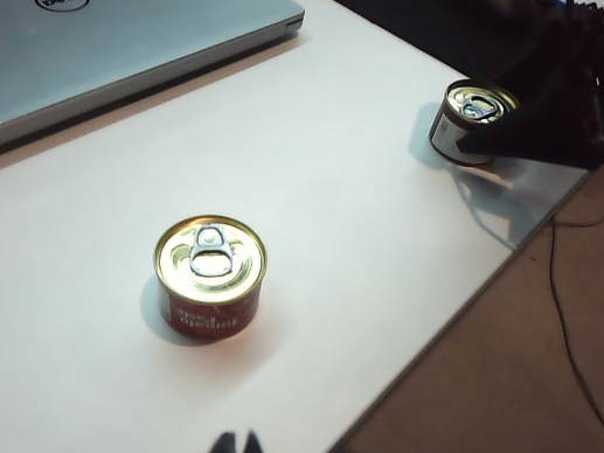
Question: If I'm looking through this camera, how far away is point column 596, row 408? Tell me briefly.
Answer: About 1.017 m.

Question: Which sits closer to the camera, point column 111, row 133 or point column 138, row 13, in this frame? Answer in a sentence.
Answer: Point column 111, row 133 is nearer.

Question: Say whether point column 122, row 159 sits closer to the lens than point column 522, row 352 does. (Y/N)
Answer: Y

